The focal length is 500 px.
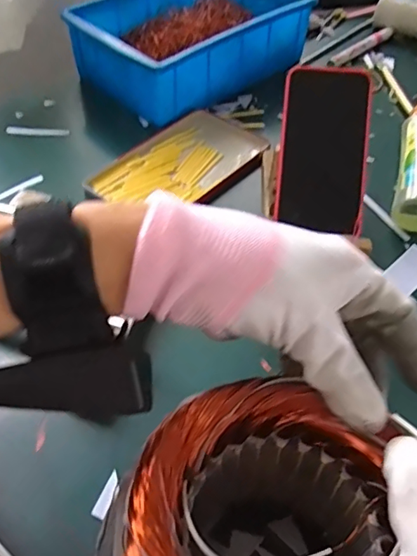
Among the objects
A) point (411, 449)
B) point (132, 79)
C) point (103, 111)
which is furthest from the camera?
point (103, 111)

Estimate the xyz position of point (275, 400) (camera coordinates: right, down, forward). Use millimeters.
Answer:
(31, 58, 233)

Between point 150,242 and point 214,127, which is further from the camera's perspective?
point 214,127

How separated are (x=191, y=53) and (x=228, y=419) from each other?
1.615ft

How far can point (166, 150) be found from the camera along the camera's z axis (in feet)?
2.007

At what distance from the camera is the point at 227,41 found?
0.635m

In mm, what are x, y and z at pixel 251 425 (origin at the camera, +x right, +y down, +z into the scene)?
(21, 72, 241)

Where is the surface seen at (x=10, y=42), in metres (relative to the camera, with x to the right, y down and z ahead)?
(-0.255, -0.300, 0.663)

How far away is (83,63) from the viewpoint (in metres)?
0.696

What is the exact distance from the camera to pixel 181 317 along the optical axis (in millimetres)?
226

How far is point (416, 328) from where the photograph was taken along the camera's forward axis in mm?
241

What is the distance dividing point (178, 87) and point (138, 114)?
0.075 metres

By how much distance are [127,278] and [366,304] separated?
0.113m

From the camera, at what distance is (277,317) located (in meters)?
0.209

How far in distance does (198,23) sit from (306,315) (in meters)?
0.599

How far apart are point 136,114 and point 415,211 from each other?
1.191ft

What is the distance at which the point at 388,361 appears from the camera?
0.813 feet

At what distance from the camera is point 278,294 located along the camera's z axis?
207mm

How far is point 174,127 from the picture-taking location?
637 mm

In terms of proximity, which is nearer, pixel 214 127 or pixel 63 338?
pixel 63 338

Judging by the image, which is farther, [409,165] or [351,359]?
[409,165]

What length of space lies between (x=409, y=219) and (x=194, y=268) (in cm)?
37.8

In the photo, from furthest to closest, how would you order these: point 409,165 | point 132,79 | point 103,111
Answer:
point 103,111 → point 132,79 → point 409,165
